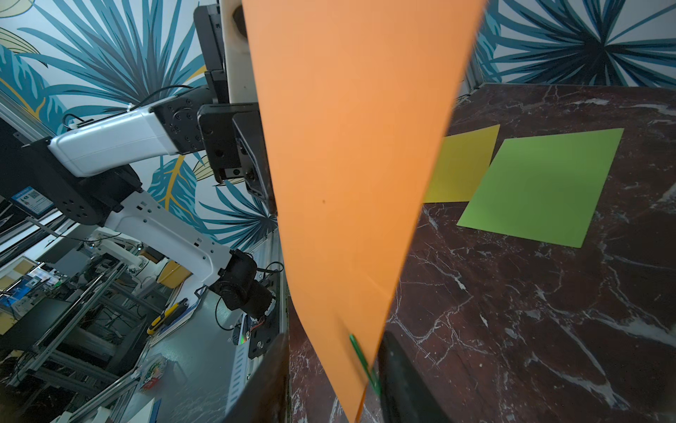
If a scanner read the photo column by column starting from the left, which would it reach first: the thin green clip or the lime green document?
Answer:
the thin green clip
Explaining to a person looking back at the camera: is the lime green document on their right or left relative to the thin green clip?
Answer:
left
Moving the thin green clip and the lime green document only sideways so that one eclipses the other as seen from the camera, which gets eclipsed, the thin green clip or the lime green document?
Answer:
the lime green document
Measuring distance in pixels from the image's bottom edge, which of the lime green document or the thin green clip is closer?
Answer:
the thin green clip
